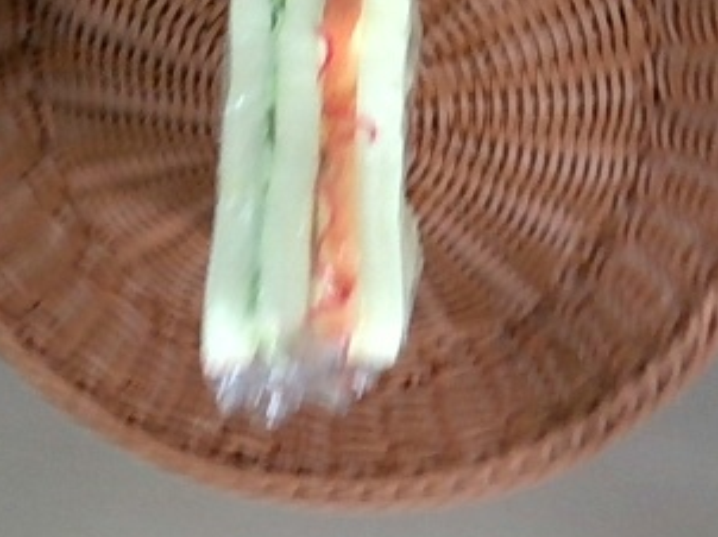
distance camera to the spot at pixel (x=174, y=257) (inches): 13.9
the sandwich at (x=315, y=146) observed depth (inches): 9.5
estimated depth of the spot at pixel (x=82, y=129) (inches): 13.1
